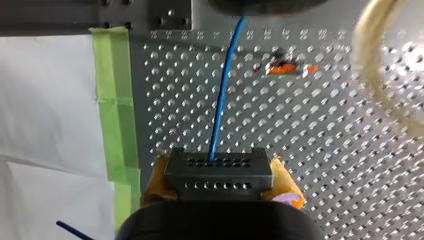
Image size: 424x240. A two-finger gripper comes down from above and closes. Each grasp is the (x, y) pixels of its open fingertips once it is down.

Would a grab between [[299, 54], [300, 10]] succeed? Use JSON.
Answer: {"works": false, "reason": "finger_hits_object"}

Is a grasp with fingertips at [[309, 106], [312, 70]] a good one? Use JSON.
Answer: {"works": false, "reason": "finger_hits_object"}

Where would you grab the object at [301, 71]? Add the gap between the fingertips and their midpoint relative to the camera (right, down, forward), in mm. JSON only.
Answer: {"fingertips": [[288, 86], [289, 45]], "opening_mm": 30, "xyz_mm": [57, -47, 228]}

